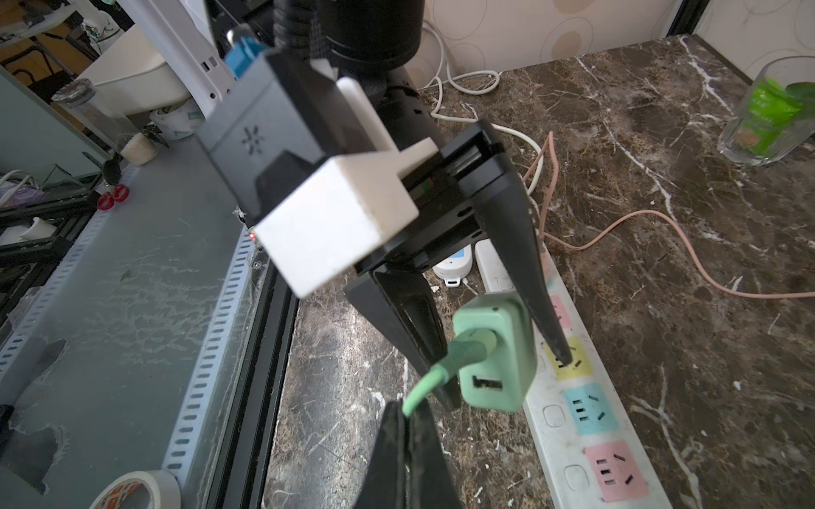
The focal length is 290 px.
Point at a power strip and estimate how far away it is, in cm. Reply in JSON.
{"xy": [598, 471], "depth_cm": 22.8}
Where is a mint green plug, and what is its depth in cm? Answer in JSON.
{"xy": [496, 380], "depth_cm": 11.9}
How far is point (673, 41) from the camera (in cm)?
53.1
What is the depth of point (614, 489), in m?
0.22
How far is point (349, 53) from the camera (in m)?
0.14
